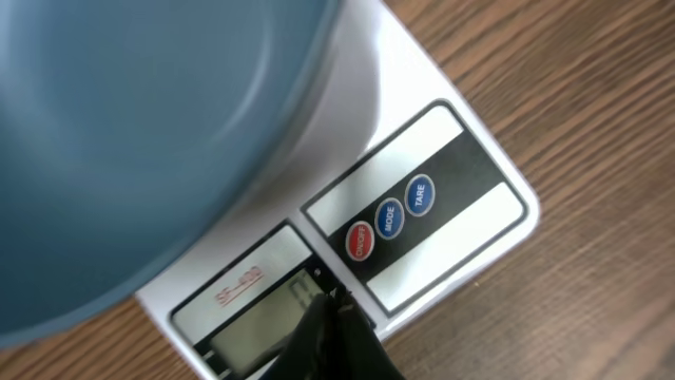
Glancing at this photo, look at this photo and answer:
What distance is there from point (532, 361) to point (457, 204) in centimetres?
7.6

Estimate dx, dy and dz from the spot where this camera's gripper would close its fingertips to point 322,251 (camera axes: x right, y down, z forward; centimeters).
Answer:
(-0.6, -1.0, 3.9)

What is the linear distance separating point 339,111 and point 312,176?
0.027 metres

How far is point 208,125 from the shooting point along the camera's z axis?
0.399 ft

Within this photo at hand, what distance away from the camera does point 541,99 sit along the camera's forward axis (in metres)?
0.140

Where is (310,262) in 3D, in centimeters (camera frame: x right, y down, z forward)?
(-1.1, 2.8, 13.5)

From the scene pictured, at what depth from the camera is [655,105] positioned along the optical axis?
0.438ft

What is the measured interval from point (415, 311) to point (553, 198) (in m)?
0.073

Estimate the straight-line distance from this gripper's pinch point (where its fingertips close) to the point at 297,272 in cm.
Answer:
4.3

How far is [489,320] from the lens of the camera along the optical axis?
14.3cm

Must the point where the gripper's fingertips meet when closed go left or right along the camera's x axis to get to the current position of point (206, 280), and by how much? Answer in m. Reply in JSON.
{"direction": "left", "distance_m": 0.053}

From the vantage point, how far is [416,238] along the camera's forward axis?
131mm

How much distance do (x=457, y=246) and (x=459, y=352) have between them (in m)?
0.050

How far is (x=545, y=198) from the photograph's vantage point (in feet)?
0.458

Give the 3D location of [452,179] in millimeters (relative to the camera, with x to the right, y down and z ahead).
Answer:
(42, -4, 128)

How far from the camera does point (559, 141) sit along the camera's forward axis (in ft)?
0.455

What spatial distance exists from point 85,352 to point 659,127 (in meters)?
0.278

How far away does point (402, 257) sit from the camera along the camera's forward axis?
13.2 centimetres

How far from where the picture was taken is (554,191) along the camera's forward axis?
0.456 ft

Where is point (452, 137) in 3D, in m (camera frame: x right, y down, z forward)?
(0.042, -0.020, 0.126)

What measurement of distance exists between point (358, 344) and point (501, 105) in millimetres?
119

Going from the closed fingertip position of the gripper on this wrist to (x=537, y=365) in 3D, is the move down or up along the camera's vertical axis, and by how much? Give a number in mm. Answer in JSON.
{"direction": "down", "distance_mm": 39}
